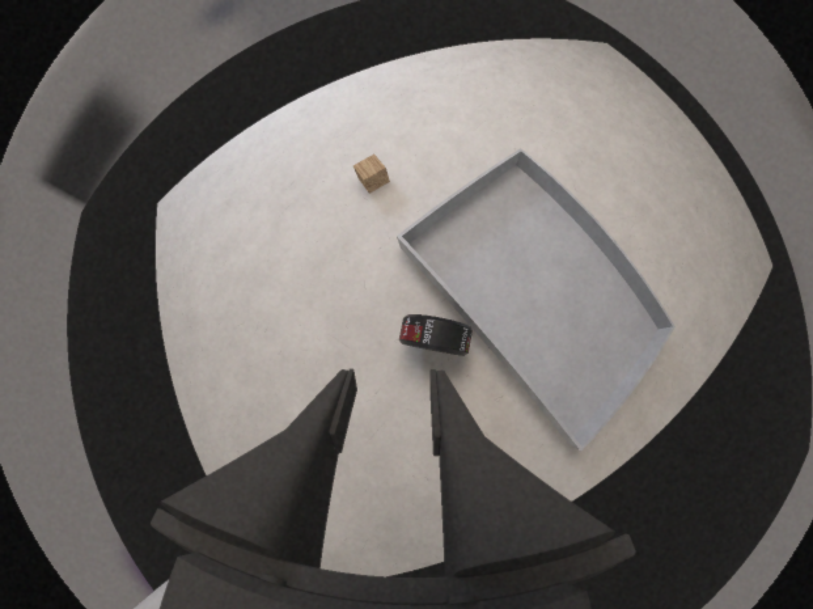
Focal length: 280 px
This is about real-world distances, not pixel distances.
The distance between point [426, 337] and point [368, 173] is 27 cm.
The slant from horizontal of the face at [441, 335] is 10°.
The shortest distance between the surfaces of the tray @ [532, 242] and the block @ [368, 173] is 11 cm.
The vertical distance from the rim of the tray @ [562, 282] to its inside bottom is 4 cm.
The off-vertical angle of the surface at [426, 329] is 75°.
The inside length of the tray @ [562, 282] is 37 cm.
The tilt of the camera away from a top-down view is 13°.
